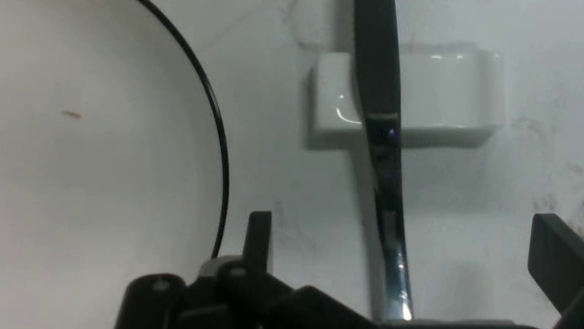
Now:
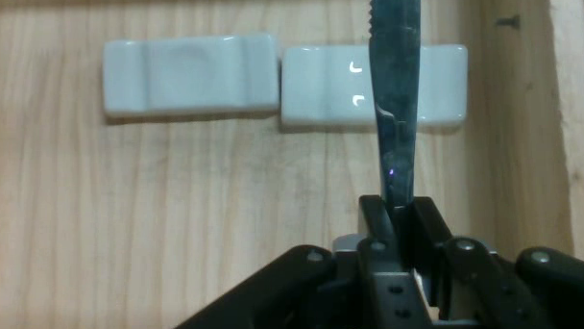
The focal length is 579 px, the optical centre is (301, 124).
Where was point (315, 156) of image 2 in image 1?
out of view
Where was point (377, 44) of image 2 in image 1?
moved
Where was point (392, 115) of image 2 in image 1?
moved
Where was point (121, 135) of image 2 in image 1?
out of view
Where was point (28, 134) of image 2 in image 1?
out of view
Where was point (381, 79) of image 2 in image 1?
moved
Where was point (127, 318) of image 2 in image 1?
out of view
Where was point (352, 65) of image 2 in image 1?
out of view
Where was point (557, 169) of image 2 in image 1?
out of view
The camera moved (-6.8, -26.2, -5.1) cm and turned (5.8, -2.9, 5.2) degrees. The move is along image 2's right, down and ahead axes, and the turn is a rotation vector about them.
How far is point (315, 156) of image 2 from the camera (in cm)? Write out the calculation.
In image 1: out of view, so can't triangulate
Depth ~ 35.0 cm
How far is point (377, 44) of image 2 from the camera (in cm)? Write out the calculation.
In image 1: it moved, so can't triangulate
Depth ~ 17.0 cm
